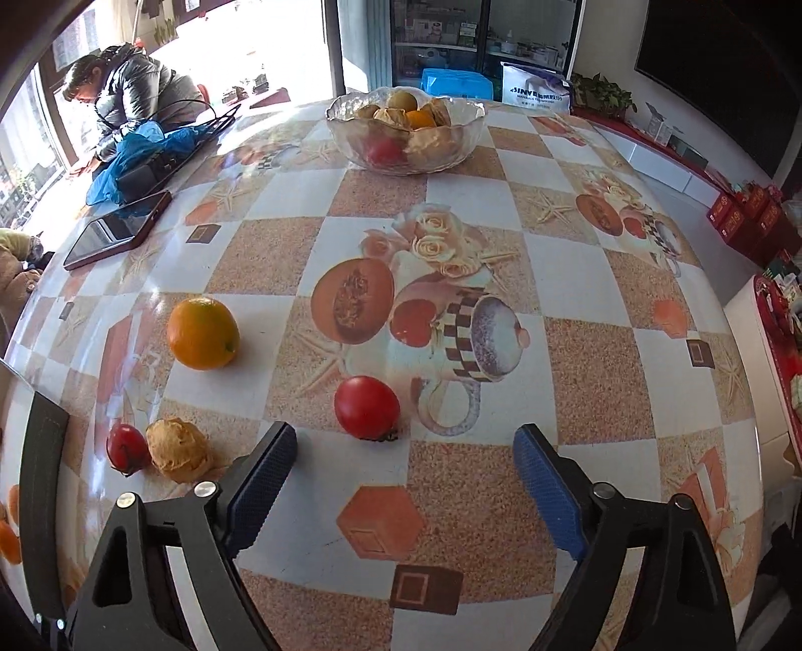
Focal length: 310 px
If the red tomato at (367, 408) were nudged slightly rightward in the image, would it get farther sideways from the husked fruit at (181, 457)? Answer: Yes.
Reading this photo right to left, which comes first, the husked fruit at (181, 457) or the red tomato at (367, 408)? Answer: The red tomato.
